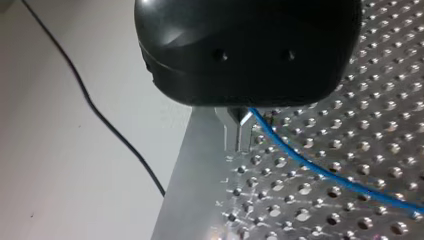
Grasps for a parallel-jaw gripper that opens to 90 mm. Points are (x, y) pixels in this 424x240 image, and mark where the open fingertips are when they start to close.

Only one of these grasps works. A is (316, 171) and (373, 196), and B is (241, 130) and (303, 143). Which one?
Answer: B

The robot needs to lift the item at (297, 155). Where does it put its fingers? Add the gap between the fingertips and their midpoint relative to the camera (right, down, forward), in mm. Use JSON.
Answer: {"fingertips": [[322, 195], [337, 159]], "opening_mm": 31, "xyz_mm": [86, 35, 227]}

